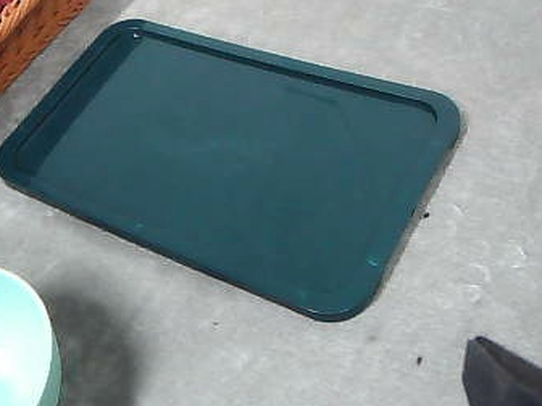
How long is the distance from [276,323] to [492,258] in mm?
115

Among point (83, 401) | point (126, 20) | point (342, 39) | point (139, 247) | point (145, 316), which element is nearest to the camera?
point (83, 401)

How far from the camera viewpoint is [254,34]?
518mm

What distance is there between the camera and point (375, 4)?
1.697 feet

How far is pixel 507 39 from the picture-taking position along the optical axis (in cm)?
47.8

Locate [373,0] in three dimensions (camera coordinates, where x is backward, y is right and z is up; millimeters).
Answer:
(-520, 72, 143)

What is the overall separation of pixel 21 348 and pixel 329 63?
0.873ft

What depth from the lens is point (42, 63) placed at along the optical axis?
21.06 inches

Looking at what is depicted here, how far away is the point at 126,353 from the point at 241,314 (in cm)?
6.4

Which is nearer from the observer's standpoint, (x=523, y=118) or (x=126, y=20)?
(x=523, y=118)

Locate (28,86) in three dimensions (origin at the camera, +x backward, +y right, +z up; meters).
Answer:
(-0.522, -0.179, 0.087)

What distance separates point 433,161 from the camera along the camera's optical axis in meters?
0.419

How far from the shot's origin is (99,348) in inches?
15.22

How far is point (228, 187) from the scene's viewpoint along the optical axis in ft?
1.426

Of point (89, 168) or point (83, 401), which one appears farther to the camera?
point (89, 168)

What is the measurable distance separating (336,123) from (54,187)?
183 millimetres

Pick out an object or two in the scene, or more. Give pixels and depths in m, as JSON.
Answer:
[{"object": "dark tray", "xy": [234, 160], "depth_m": 0.446}]

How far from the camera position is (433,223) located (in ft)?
1.328
